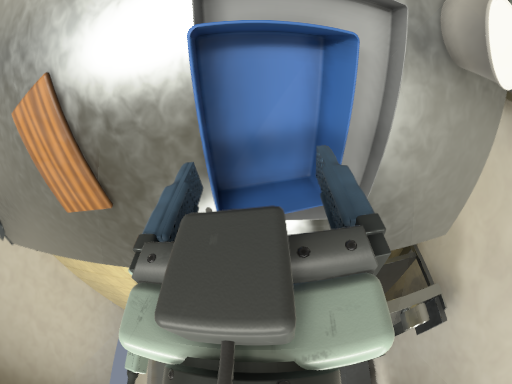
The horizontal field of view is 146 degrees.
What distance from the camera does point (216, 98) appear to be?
27.1cm

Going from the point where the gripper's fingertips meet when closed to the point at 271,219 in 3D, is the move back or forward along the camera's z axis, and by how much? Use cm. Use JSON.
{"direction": "back", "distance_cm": 10.5}

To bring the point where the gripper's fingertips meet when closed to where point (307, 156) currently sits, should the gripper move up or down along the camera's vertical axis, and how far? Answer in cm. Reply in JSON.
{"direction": "up", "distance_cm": 5.0}

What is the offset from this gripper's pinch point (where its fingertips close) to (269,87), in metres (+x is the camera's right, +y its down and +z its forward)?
(0.021, -0.140, 0.121)

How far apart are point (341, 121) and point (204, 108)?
20.2 cm

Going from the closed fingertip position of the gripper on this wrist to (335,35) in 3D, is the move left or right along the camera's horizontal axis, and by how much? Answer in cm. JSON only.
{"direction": "right", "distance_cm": 10.9}

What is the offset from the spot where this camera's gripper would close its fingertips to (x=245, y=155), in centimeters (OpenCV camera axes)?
(-1.8, -4.4, 18.8)

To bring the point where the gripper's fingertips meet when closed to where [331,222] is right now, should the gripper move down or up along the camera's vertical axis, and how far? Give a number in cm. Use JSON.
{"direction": "down", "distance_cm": 3.7}

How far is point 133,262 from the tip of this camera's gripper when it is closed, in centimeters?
11.0

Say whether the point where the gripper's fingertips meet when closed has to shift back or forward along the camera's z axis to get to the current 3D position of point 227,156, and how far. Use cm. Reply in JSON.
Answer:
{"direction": "forward", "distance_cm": 18.1}

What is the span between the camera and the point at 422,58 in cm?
23.1

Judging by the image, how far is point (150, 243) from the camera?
0.262 feet

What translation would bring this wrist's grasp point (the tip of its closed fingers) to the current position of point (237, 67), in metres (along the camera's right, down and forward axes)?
(-0.026, -0.158, 0.091)

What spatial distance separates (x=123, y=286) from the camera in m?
3.407

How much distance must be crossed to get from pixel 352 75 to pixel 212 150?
0.793 ft

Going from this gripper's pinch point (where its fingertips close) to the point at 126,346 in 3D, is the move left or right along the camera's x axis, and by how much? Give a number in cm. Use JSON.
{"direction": "left", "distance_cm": 4.5}

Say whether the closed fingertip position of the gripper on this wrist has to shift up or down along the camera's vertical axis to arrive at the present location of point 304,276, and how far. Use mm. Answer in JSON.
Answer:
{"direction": "down", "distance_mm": 46}

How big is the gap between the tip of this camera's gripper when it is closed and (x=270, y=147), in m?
0.200

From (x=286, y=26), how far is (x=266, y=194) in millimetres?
275

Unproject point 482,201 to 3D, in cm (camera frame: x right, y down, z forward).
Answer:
(193.6, 8.1, 92.5)
